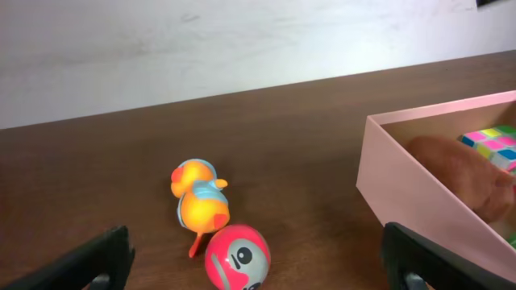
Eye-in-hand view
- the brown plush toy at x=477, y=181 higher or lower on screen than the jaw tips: higher
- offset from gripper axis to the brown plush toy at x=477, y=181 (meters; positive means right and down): 0.189, 0.054
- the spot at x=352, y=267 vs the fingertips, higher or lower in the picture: lower
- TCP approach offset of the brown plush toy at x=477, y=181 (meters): 0.116
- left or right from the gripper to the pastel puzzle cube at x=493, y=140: right
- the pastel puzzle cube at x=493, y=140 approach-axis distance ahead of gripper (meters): 0.190
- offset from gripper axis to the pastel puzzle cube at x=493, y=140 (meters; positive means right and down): 0.261, 0.049
